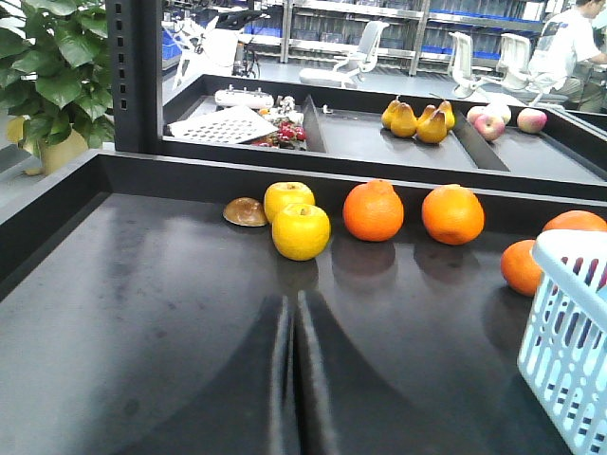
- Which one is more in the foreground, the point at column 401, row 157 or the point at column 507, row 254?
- That would be the point at column 507, row 254.
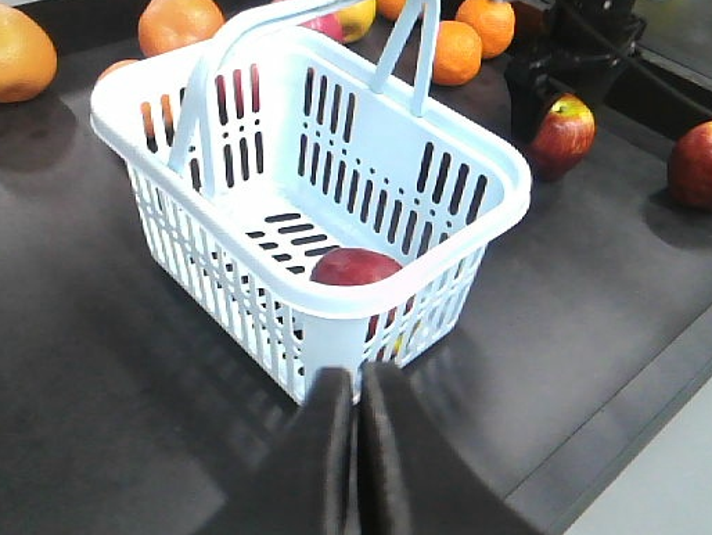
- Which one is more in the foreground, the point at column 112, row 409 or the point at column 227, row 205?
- That would be the point at column 112, row 409.
